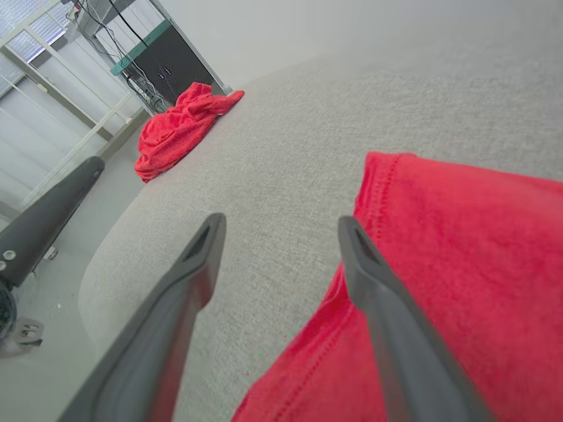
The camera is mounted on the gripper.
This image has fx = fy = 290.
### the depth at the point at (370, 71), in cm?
30.0 cm.

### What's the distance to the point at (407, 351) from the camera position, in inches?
2.4 in.

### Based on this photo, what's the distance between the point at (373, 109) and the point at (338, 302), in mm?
180 mm.

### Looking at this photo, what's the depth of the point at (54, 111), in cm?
259.0 cm.

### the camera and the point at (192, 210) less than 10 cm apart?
No.

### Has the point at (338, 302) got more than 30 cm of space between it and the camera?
No.

